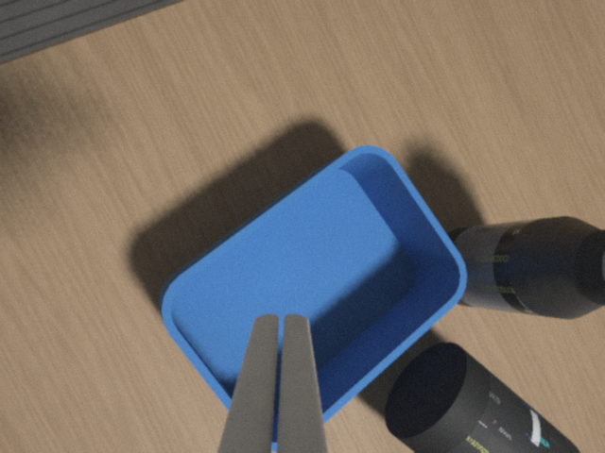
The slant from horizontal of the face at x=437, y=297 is 90 degrees.
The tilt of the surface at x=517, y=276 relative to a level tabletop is 90 degrees.
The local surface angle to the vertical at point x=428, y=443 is 40 degrees.
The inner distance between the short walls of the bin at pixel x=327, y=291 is 4.6 inches.
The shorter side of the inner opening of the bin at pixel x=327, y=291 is 3.1 inches.
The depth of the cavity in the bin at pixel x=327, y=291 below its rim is 1.7 inches.
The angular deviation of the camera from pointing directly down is 17 degrees.
